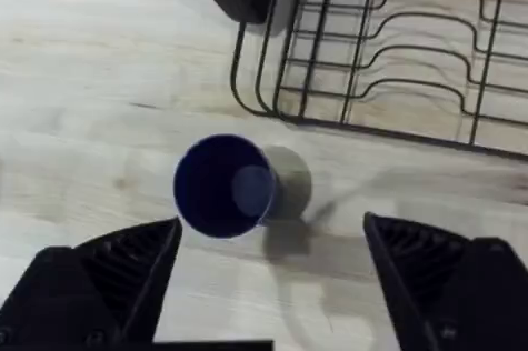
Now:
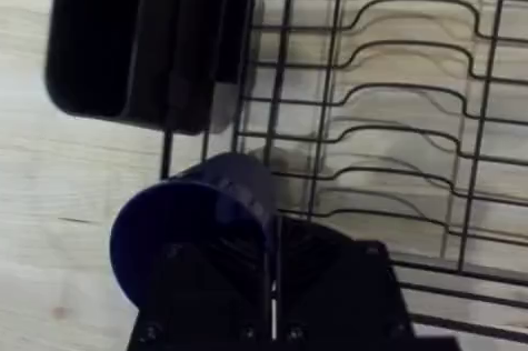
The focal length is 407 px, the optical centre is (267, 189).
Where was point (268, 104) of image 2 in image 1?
[318, 13]
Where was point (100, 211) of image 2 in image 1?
[166, 99]
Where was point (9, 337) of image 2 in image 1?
[73, 204]
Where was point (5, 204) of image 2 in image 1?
[84, 91]
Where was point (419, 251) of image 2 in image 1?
[438, 136]
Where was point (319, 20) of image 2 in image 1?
out of view
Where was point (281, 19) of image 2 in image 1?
out of view
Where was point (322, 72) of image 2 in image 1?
out of view
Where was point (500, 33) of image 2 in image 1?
out of view
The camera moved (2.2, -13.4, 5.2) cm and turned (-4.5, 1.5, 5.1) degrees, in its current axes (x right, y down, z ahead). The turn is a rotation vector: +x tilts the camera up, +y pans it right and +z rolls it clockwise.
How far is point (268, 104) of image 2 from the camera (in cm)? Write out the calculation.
Same point in image 1: (318, 13)
Lens distortion: small
Without the rotation = (318, 13) rotated by (4.5, -1.5, -5.1) degrees = (291, -29)
Parallax in y = -29 - 104 = -133 px
Pixels from centre = -29 - 189 = -218 px
Depth = (focal length * move down - pixels from centre * move ahead) / parallax = (407 * (-13.4) - (-218) * 5.2) / (-133) = (-5453.8 - (-1133.6)) / (-133) = -4320.2 / (-133) = 32.5 cm
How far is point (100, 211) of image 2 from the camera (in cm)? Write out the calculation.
Same point in image 1: (166, 99)
Lens distortion: small
Without the rotation = (166, 99) rotated by (4.5, -1.5, -5.1) degrees = (143, 74)
Parallax in y = 74 - 211 = -137 px
Pixels from centre = 74 - 189 = -115 px
Depth = (focal length * move down - pixels from centre * move ahead) / parallax = (407 * (-13.4) - (-115) * 5.2) / (-137) = (-5453.8 - (-598)) / (-137) = -4855.8 / (-137) = 35.4 cm
